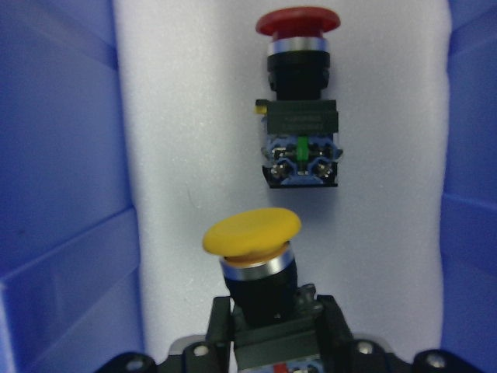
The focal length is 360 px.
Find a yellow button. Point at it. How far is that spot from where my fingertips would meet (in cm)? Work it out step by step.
Where the fingertips would meet: at (278, 317), depth: about 16.0 cm
Yellow button: at (254, 232), depth: about 14.0 cm
Ahead = object depth - fingertip depth = 14.0 - 16.0 = -2.0 cm
Right of the fingertips: about -1.1 cm
Down from the fingertips: about -4.0 cm
Total distance = sqrt(ahead^2 + right^2 + down^2) = sqrt((-2.0)^2 + (-1.1)^2 + (-4.0)^2) = 4.6 cm
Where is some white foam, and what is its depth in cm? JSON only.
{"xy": [192, 54], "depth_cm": 19.4}
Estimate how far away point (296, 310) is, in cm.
14.0
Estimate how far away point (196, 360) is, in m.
0.104
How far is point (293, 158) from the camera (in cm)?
17.1
